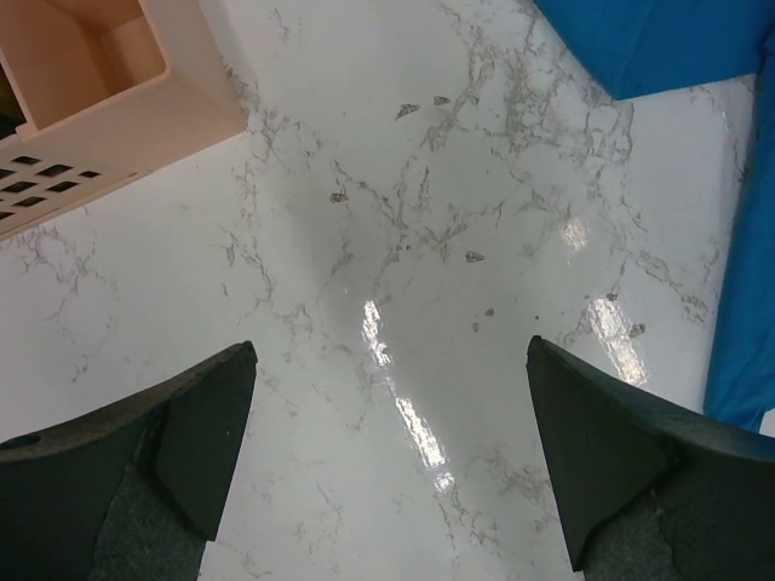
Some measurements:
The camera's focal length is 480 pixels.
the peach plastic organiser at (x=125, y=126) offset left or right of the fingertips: Left 12.0 centimeters.
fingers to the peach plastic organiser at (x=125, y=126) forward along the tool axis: 11.3 centimeters.
